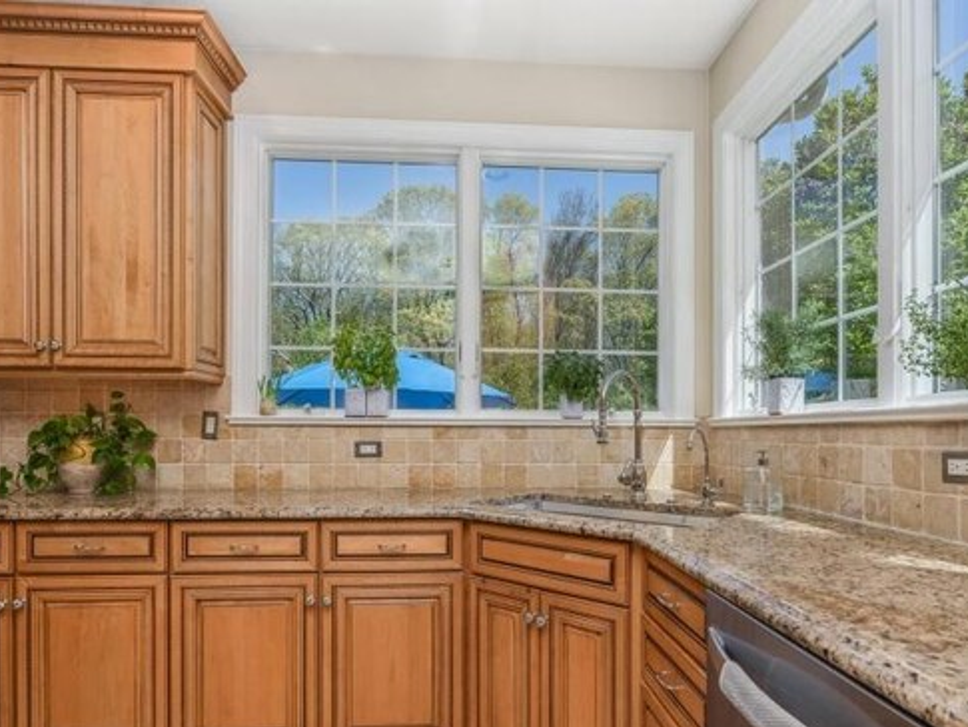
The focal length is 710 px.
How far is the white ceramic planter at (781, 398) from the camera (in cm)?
242.6
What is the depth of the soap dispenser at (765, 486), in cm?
227.9
